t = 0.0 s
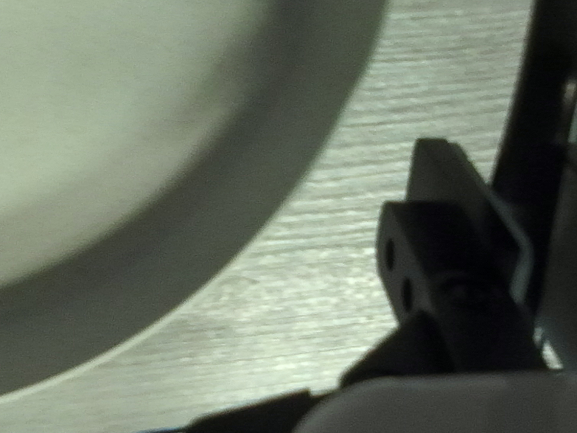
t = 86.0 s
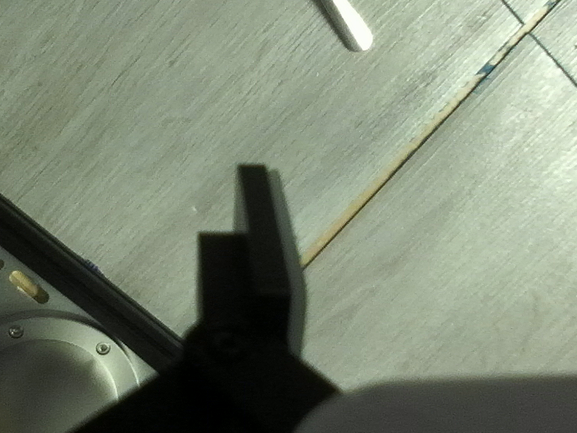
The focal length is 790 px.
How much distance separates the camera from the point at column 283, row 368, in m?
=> I'd estimate 0.103 metres.
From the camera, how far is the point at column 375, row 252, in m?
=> About 0.539 metres.
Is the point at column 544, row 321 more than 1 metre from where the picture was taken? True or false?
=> false
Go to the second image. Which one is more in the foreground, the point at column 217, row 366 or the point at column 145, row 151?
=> The point at column 217, row 366 is nearer.
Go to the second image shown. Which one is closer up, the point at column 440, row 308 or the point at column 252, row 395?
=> The point at column 252, row 395, it seems.
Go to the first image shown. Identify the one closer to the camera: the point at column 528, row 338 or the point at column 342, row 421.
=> Pretty sure it's the point at column 342, row 421.
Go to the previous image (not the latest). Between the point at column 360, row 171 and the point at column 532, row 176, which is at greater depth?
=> The point at column 360, row 171 lies farther out.
